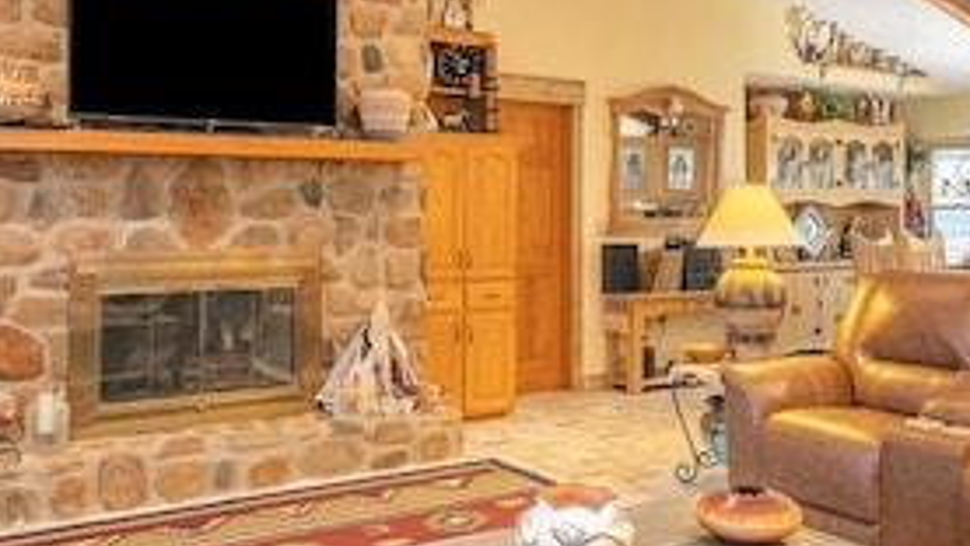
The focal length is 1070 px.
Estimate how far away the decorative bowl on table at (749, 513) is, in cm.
245.7
